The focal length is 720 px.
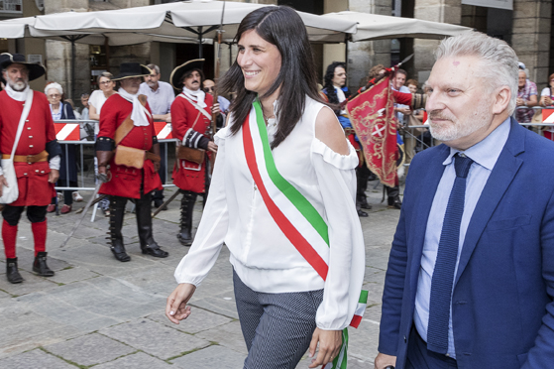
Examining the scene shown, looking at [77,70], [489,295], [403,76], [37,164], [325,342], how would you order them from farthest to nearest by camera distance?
[77,70], [403,76], [37,164], [325,342], [489,295]

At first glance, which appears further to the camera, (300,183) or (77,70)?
(77,70)

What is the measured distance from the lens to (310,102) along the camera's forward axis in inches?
95.4

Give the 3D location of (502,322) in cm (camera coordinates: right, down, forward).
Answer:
(56, 35, 189)

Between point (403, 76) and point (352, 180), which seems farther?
point (403, 76)

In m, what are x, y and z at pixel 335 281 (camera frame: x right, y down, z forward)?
(0.18, 0.30, 2.27)

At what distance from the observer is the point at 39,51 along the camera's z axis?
18979 millimetres

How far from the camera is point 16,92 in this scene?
5851 mm

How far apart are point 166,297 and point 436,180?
12.7ft

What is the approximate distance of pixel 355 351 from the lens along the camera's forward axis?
4.65 meters

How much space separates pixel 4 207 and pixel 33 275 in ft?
2.22

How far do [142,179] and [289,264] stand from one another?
4.68m

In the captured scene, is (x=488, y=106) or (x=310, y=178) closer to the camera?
(x=488, y=106)

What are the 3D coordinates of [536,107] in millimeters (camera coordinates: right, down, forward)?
(3783, -1141, 11143)

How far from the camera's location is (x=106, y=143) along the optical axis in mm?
6672

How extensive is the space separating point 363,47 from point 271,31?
14147mm

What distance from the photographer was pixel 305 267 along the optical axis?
2357 millimetres

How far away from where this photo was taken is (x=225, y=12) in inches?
329

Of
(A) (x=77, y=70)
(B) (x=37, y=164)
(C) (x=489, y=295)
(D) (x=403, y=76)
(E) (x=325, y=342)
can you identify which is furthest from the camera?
(A) (x=77, y=70)

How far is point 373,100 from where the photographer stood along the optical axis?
8.75 metres

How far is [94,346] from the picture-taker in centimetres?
451

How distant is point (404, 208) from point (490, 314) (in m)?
0.42

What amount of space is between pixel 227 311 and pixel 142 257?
1933 mm
